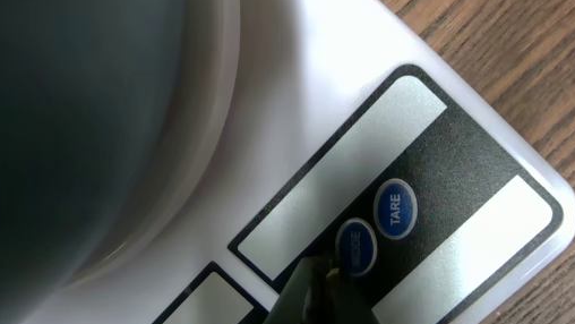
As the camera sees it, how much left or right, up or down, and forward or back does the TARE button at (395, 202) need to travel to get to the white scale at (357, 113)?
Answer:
left: 0.4 inches, up: 0.9 inches, back: 0.1 inches
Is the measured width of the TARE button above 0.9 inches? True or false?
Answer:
false
